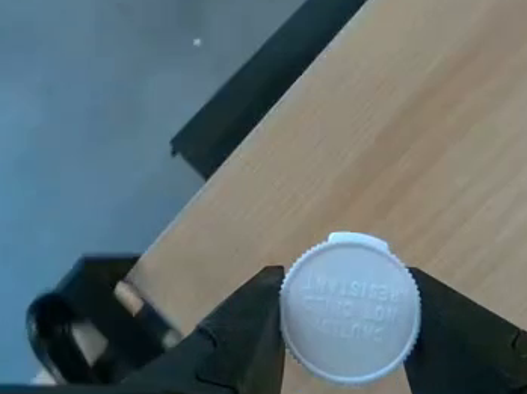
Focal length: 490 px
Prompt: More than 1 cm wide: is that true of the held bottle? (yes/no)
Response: Yes

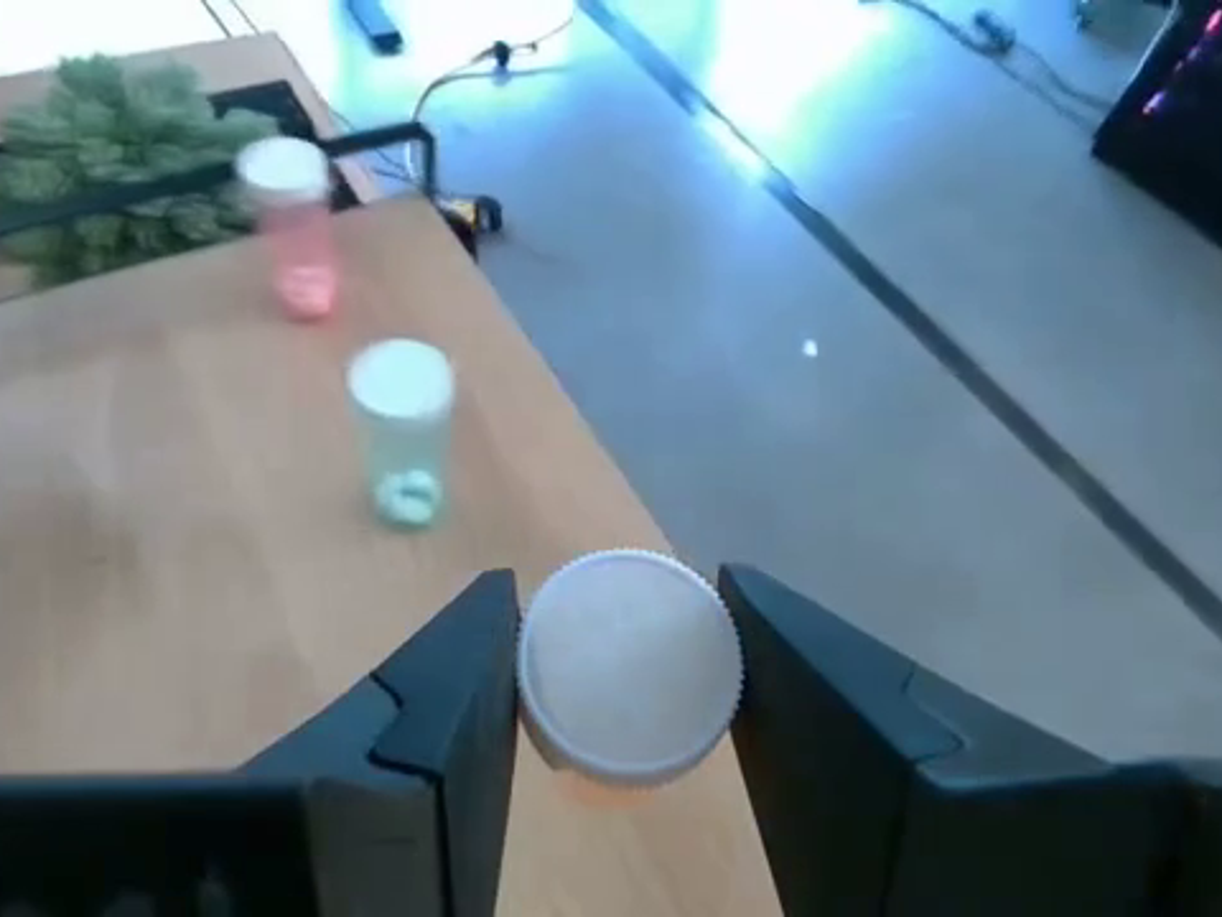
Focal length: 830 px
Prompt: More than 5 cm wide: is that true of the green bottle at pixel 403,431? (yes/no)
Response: No

